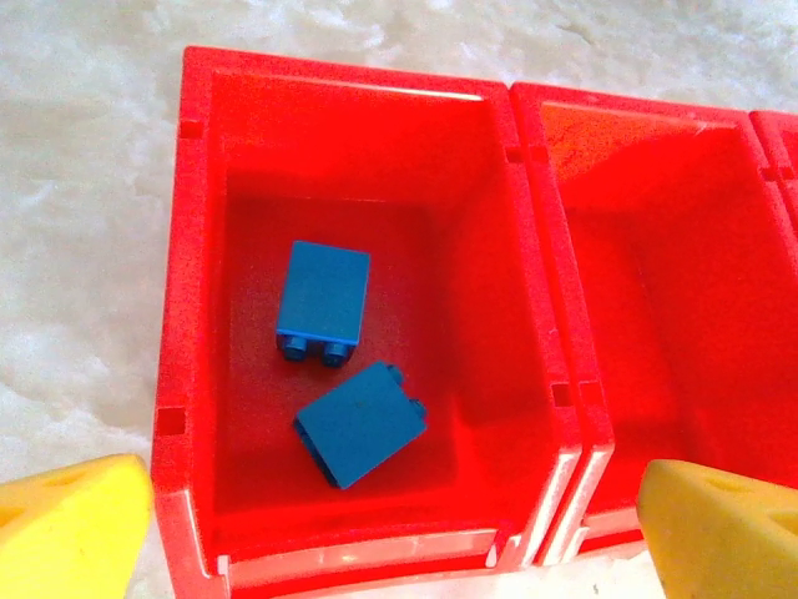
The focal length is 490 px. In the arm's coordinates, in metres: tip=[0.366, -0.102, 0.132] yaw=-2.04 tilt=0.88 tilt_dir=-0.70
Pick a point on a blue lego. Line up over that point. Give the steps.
Blue lego: pixel (364, 421)
Where the gripper would land: (317, 493)
Gap right in the image ≈ 0.012 m
Gap up in the image ≈ 0.025 m
Image right, in the arm's axes = (cos(yaw), sin(yaw)) = (cos(-2.04), sin(-2.04)) = (-0.452, -0.892)
Image up, in the arm's axes = (-sin(yaw), cos(yaw)) = (0.892, -0.452)
Move = gap right × image right + gap up × image up = 0.012 × (-0.452, -0.892) + 0.025 × (0.892, -0.452) = (0.017, -0.022) m
Goal = tip + move = (0.366, -0.102) + (0.017, -0.022) = (0.383, -0.124) m
Distance to move = √(0.017² + (-0.022)²) = 0.028 m
Already lined up (within 0.02 m)? 0.028 ≥ 0.02, so no
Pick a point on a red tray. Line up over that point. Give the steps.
Red tray: pixel (397, 167)
Where the gripper would land: (317, 493)
Gap right in the image ≈ 0.023 m
Gap up in the image ≈ 0.138 m
Image right, in the arm's axes = (cos(yaw), sin(yaw)) = (cos(-2.04), sin(-2.04)) = (-0.452, -0.892)
Image up, in the arm's axes = (-sin(yaw), cos(yaw)) = (0.892, -0.452)
Move = gap right × image right + gap up × image up = 0.023 × (-0.452, -0.892) + 0.138 × (0.892, -0.452) = (0.113, -0.083) m
Goal = tip + move = (0.366, -0.102) + (0.113, -0.083) = (0.479, -0.185) m
Distance to move = √(0.113² + (-0.083)²) = 0.140 m
Already lined up (within 0.02 m)? 0.140 ≥ 0.02, so no
